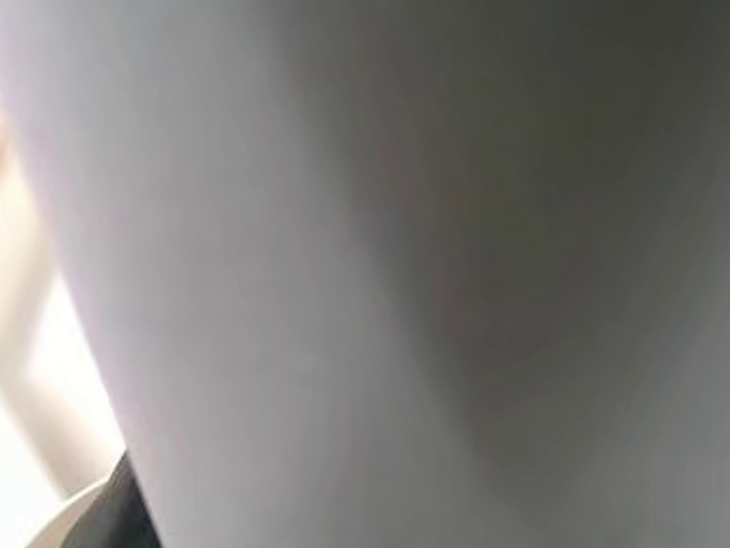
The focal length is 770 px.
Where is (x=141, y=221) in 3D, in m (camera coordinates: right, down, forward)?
(-0.014, -0.003, 0.047)

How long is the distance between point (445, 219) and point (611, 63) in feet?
0.039

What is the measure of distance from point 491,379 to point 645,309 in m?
0.010

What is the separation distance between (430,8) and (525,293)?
17 millimetres

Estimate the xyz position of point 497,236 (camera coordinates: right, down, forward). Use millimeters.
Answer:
(7, -2, 44)

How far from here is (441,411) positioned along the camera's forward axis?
0.049m

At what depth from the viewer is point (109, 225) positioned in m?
0.049

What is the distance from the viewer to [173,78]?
42 millimetres

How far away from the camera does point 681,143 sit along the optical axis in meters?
0.043

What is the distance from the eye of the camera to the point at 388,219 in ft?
0.142

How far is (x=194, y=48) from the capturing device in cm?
4.1

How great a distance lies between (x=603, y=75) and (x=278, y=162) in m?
0.018

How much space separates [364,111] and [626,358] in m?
0.023

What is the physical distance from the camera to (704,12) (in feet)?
0.132

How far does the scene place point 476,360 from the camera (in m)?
0.047

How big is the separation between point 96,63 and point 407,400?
2.7cm

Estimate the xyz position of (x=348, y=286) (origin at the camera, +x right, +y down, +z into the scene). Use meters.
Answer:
(-0.001, 0.001, 0.045)

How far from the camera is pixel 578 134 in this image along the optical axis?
0.042 meters
